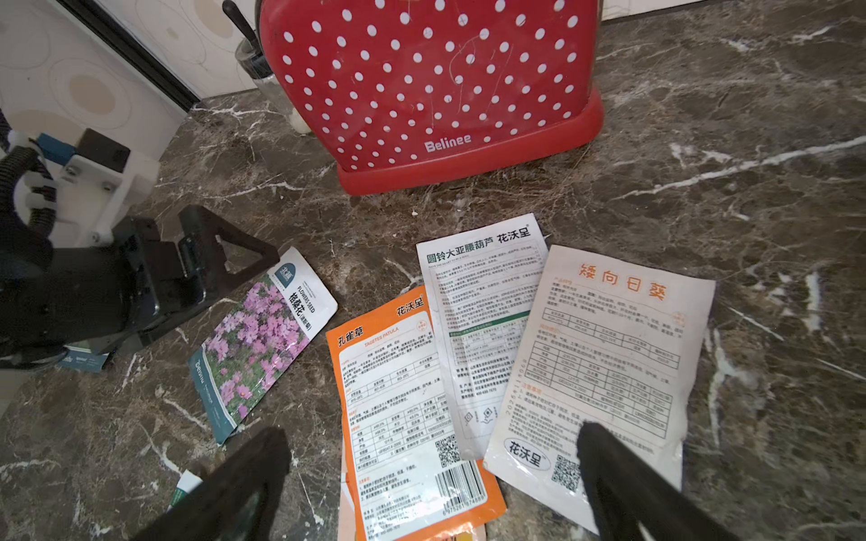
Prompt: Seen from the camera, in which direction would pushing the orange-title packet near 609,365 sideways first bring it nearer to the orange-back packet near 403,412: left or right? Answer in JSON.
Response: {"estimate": "left"}

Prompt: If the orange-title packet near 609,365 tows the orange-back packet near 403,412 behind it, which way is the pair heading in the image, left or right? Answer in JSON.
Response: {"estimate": "right"}

